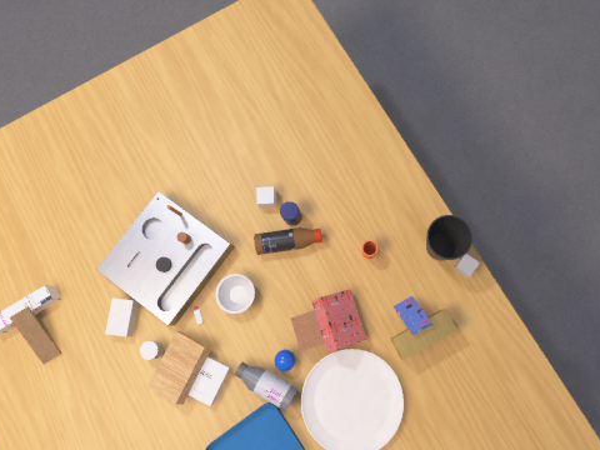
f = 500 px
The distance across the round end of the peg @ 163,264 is 1.2 inches.
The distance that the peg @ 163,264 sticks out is 0.4 inches.
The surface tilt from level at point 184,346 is 18 deg.
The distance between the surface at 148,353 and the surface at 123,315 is 3.7 inches.
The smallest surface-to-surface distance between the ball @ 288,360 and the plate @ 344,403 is 1.3 inches.
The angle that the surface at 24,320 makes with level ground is 18 deg.
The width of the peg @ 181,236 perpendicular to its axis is 0.8 inches.
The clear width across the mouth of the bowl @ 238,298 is 2.8 inches.
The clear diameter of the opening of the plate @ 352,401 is 7.8 inches.
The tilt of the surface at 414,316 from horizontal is 47 deg.
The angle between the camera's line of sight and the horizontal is 77 deg.
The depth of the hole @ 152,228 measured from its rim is 0.6 inches.
